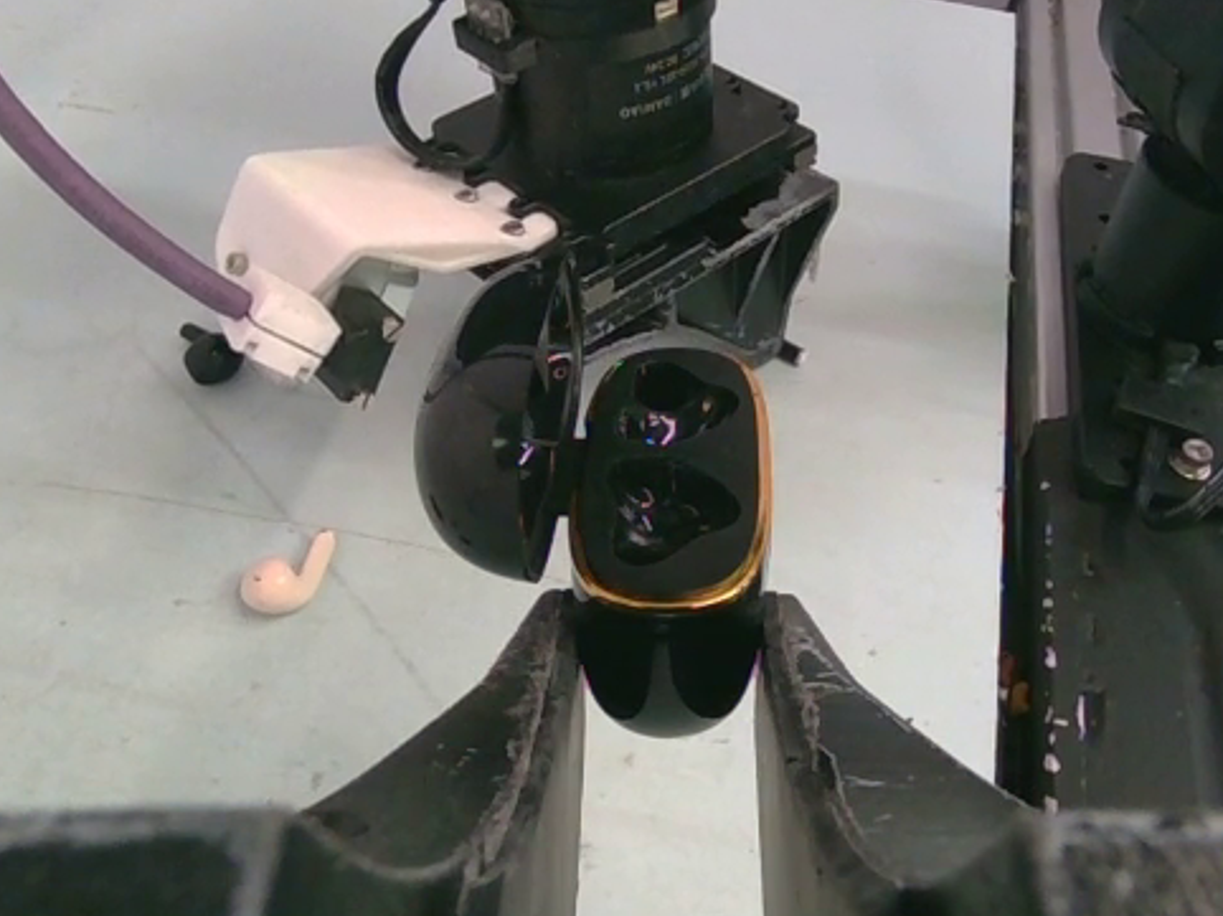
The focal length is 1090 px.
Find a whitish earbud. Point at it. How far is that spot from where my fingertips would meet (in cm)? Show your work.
Where the fingertips would meet: pixel (682, 614), depth ≈ 14.9 cm
Whitish earbud: pixel (277, 589), depth ≈ 29.3 cm
Forward = object depth - fingertip depth = 29.3 - 14.9 = 14.4 cm
Right of the fingertips ≈ -11.1 cm
Down from the fingertips ≈ 1.1 cm
Total distance = √(forward² + right² + down²) = √(14.4² + (-11.1)² + 1.1²) = 18.2 cm
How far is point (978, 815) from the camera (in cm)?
7.5
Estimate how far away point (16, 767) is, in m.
0.263
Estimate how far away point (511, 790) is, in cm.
8.2
